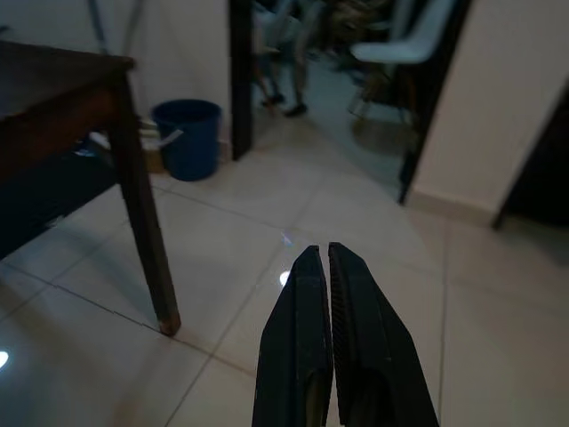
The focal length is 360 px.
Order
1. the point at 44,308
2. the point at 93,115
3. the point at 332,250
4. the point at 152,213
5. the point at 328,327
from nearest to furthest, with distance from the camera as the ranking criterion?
the point at 328,327, the point at 332,250, the point at 93,115, the point at 152,213, the point at 44,308

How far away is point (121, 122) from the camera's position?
0.545m

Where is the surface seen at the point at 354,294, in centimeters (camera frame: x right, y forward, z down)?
(1.5, 8.0, 1.9)

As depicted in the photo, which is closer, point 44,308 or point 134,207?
point 134,207

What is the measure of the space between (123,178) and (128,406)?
51.8cm

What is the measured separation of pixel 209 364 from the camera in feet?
2.816

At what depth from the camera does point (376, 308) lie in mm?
77

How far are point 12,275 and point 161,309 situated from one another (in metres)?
0.538

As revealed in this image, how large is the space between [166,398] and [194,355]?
0.108 meters

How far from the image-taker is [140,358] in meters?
0.857

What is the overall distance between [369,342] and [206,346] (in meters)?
0.905

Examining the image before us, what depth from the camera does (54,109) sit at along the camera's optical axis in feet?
1.413

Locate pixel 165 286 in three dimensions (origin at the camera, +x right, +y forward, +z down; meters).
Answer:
(-0.270, 0.804, 0.170)

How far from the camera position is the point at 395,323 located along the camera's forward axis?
0.250ft

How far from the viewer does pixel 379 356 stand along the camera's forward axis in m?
0.068

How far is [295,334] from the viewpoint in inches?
2.77

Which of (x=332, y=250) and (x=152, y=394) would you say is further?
(x=152, y=394)

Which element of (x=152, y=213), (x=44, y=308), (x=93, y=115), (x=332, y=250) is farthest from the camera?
(x=44, y=308)

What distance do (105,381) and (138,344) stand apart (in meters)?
0.101

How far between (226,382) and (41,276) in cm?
64.2

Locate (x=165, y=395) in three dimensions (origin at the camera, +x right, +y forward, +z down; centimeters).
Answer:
(-27.0, 80.3, 41.5)

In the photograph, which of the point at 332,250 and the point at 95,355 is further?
the point at 95,355

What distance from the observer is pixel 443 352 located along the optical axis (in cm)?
91.7
